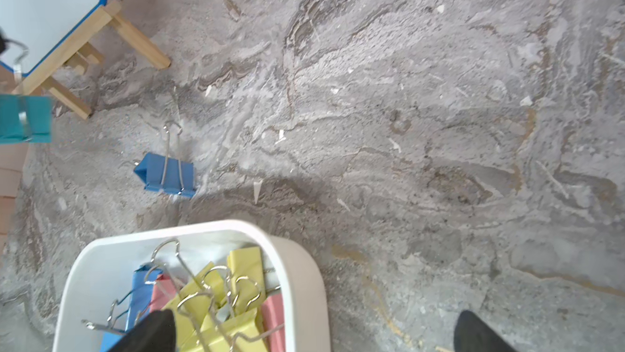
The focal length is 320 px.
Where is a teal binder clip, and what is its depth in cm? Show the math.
Location: (3, 119)
Endpoints: (3, 94), (3, 143)
Size in pixels = 143 - 94 = 49 px
Real size ~ 3.2 cm
Depth = focal length * real size / size in pixels = 320 * 3.2 / 49 = 20.9 cm
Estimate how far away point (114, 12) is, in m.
0.335
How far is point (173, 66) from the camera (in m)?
0.397
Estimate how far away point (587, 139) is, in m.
0.170
